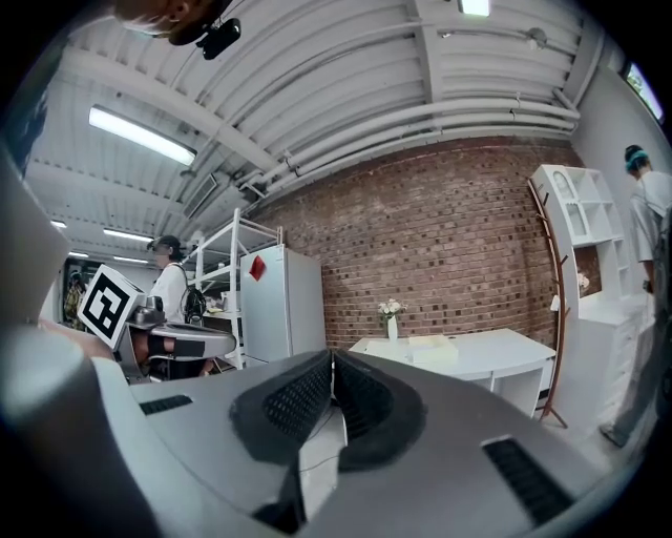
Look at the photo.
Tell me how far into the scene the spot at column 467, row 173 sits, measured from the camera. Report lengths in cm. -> 105.5
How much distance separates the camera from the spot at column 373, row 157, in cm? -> 147.2
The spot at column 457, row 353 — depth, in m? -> 0.647
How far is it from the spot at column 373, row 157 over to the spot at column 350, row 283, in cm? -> 136.8
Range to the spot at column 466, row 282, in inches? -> 40.6
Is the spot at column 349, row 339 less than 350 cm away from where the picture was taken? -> Yes
